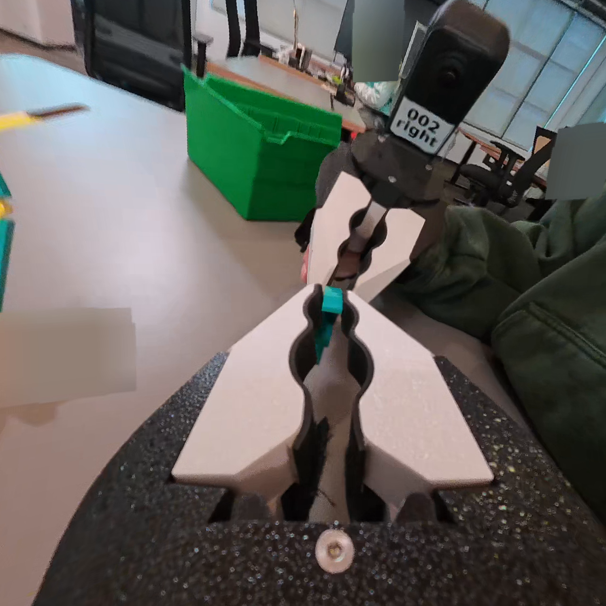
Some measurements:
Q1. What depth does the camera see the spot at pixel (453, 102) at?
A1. 20.3 cm

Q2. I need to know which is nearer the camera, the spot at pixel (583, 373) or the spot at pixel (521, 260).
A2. the spot at pixel (583, 373)

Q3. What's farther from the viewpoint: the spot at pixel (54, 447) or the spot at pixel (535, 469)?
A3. the spot at pixel (54, 447)

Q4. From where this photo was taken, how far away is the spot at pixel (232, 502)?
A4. 6.1 cm

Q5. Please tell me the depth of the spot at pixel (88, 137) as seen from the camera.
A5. 44.7 cm

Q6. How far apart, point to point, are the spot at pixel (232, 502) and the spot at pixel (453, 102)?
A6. 24.1 cm

